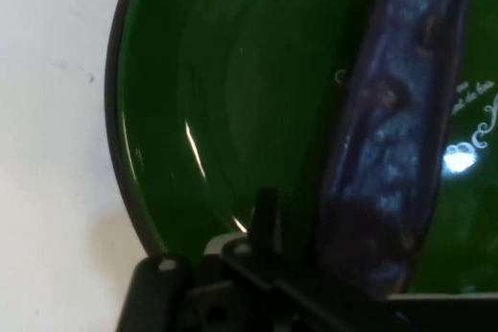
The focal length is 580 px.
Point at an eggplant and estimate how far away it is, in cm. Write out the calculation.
Position in the image: (400, 121)
Endpoints: (355, 65), (453, 91)
Span in pixels = √((453 - 355)² + (91 - 65)²) = 101 px
True span ≈ 3.4 cm
Depth = focal length · true span / span in pixels = 580 · 3.4 / 101 = 19.5 cm
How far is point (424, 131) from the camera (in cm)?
18.9
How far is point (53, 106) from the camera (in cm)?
23.3
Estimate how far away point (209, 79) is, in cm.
22.6
